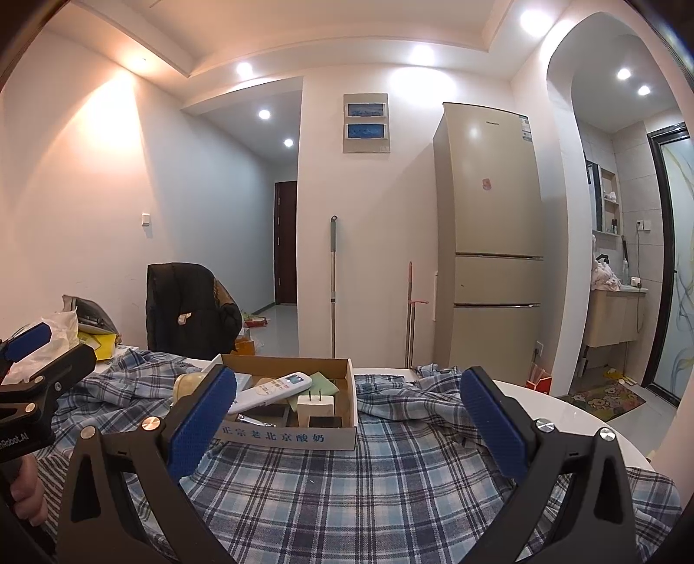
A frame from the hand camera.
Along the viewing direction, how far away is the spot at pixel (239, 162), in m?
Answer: 3.088 metres
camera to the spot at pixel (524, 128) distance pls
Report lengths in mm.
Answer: 1011 millimetres
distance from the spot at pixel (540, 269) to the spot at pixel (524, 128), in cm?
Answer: 78.0 centimetres
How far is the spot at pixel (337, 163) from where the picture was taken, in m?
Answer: 1.673 metres
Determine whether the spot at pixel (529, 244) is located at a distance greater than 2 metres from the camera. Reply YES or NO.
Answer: NO
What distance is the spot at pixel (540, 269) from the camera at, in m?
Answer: 1.119 metres
